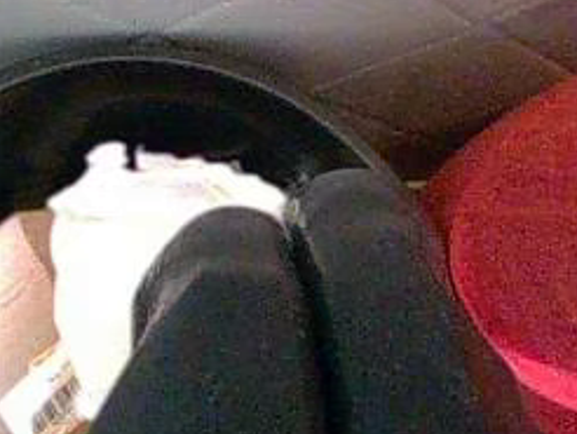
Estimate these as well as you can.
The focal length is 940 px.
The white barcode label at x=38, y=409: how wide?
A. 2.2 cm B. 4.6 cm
B

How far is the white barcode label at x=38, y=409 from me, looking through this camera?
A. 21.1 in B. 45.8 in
A

